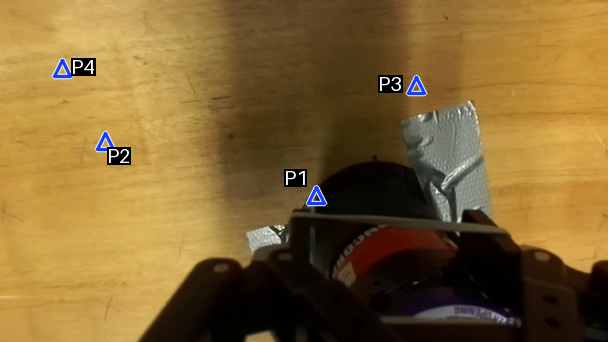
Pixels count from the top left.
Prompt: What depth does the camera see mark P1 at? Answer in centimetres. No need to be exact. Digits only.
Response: 26

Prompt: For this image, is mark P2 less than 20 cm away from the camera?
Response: no

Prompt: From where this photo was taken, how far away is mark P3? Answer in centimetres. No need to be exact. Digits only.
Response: 25

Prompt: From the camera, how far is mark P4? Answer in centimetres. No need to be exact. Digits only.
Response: 24

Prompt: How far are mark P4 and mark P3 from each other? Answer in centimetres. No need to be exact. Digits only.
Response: 21

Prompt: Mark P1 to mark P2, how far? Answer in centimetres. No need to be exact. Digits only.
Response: 13

